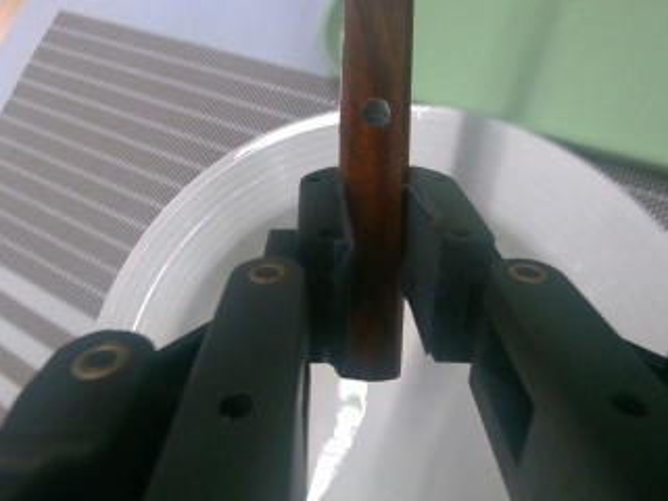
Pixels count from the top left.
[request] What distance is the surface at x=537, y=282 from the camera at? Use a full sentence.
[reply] From the viewpoint of this photo, the surface at x=537, y=282 is 75mm away.
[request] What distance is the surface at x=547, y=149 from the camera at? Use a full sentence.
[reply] From the viewpoint of this photo, the surface at x=547, y=149 is 144mm away.
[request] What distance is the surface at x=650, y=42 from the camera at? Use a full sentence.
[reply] From the viewpoint of this photo, the surface at x=650, y=42 is 176mm away.
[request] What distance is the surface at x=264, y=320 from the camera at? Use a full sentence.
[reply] From the viewpoint of this photo, the surface at x=264, y=320 is 69mm away.
